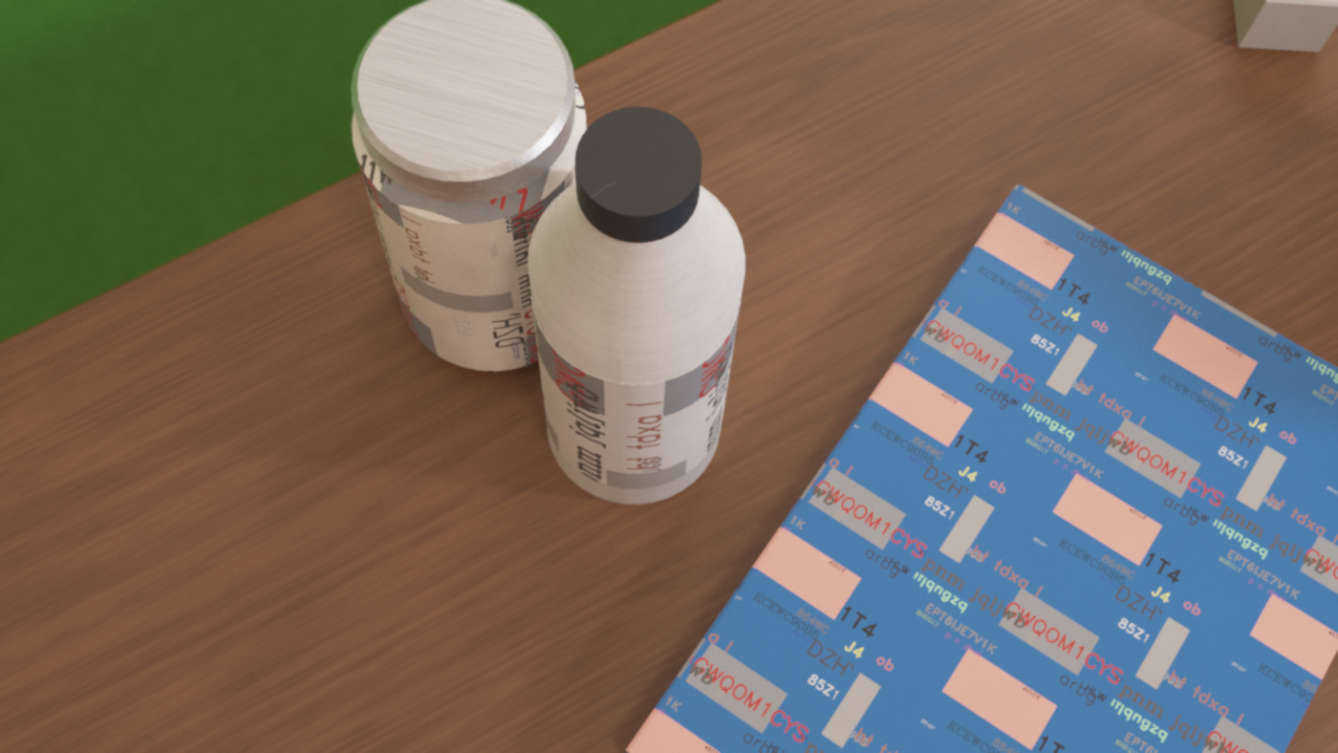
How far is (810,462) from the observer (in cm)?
51.4

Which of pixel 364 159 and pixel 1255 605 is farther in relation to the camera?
pixel 1255 605

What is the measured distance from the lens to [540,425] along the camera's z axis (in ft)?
1.694

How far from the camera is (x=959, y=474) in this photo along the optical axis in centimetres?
48.8

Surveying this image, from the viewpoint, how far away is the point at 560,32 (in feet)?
3.746

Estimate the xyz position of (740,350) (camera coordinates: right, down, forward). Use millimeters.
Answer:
(24, -9, 529)

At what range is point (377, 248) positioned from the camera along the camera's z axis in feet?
1.775

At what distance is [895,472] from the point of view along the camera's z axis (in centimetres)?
48.8

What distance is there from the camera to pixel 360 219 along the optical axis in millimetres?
545

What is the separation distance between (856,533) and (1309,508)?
0.142m

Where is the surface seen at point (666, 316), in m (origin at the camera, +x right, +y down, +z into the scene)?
(-0.001, -0.015, 0.394)

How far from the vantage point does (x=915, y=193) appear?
1.824 feet

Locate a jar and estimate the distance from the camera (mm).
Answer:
(465, 166), 410 mm

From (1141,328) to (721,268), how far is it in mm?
180

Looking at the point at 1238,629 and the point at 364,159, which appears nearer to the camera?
the point at 364,159

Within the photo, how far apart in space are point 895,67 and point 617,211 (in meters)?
0.248

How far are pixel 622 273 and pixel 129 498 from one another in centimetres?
21.1

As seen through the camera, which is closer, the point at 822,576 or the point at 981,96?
the point at 822,576
